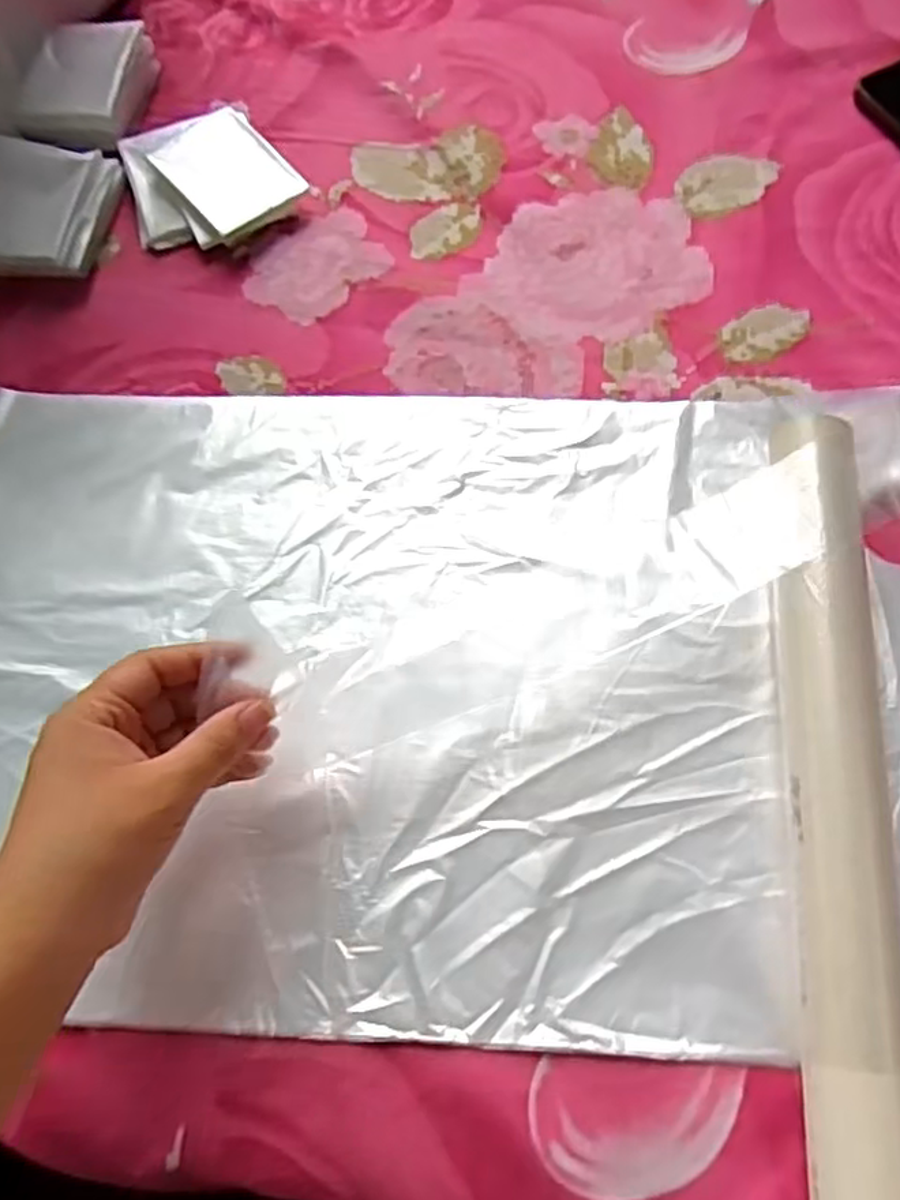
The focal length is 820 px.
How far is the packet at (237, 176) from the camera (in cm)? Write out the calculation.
Edges: (193, 119), (262, 228)
Real span ≈ 7.9 cm
Span in pixels = √((262 - 193)² + (228 - 119)²) = 129 px
Distance from the camera = focal length × real span / span in pixels = 820 × 7.9 / 129 = 50.2 cm
